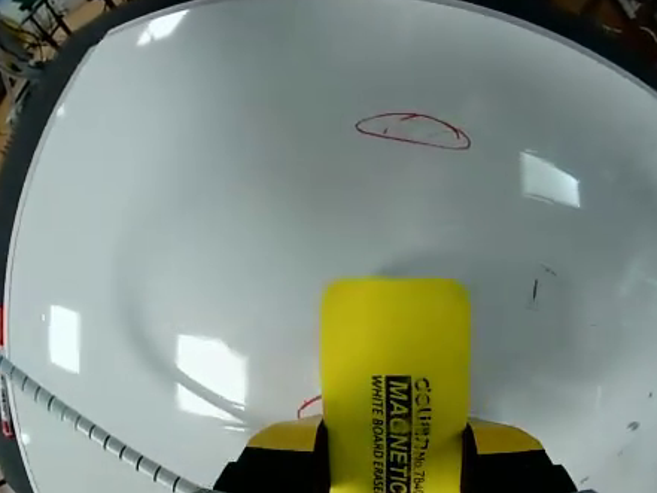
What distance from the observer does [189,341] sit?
0.156 meters

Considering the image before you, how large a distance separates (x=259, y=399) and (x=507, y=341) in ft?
0.441

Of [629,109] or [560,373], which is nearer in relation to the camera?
[560,373]

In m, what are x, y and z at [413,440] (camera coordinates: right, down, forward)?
(0.026, 0.064, 0.087)

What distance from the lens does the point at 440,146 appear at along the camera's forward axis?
16.5 cm

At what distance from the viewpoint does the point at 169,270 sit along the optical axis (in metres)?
0.166

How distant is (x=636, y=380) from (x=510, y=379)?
11.5 centimetres

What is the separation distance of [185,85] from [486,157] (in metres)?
0.213

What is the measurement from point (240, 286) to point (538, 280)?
0.162 metres

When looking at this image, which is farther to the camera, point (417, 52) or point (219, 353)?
point (417, 52)

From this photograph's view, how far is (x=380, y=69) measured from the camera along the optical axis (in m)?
0.180

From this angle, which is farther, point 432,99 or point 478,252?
point 432,99

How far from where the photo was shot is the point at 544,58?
0.176 metres

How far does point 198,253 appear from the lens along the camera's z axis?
0.165 metres

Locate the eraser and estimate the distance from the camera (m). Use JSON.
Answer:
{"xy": [394, 367], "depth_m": 0.096}

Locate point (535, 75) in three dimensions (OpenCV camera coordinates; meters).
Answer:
(0.143, -0.137, 0.172)

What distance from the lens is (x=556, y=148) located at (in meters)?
0.159

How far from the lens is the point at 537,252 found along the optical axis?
5.82 inches
